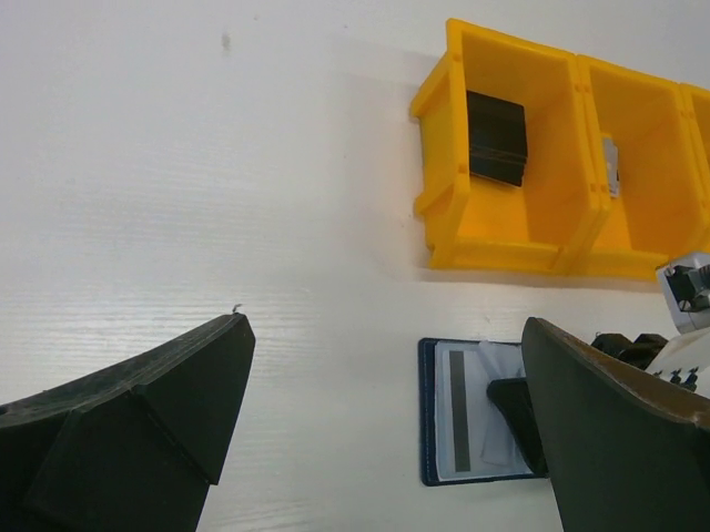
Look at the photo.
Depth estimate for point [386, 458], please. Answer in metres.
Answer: about 0.330m
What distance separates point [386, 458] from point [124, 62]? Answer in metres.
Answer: about 0.330m
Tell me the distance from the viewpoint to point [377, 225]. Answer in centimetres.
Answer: about 37.4cm
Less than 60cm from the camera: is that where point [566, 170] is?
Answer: yes
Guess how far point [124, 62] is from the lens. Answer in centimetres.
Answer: about 35.1cm
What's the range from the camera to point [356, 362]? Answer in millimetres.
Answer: about 341mm
